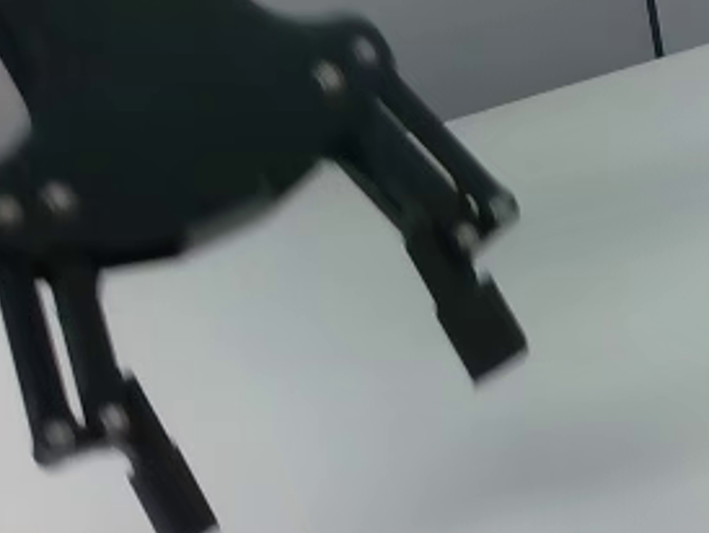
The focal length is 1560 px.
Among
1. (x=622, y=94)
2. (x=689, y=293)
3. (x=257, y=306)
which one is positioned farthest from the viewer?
(x=622, y=94)

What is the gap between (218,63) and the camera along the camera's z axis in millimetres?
361

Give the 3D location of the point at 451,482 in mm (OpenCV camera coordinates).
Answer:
(33, 74, 537)

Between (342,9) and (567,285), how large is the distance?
0.316 meters

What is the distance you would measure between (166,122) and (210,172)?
0.015 metres

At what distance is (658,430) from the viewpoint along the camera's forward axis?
1.743ft

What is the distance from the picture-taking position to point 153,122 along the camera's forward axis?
0.357m

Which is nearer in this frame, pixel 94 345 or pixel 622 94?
pixel 94 345

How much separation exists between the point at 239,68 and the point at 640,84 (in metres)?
0.438

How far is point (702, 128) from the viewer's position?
708 millimetres

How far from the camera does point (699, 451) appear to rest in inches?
20.32

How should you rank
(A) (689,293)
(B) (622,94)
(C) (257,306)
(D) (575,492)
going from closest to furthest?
1. (D) (575,492)
2. (A) (689,293)
3. (C) (257,306)
4. (B) (622,94)

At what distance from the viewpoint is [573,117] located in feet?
2.468

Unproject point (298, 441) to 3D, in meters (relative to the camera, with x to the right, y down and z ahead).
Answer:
(-0.020, 0.064, 0.581)

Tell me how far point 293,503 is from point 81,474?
0.095 m

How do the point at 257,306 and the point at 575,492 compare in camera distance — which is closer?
the point at 575,492

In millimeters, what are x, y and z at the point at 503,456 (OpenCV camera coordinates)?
(52, 66, 542)

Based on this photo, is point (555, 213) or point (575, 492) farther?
point (555, 213)

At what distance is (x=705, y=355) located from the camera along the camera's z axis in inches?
22.07

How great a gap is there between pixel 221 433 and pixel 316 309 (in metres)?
0.082

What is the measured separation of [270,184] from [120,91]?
4.0 cm

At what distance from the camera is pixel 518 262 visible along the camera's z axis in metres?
0.648

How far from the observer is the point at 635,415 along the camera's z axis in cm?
54.2
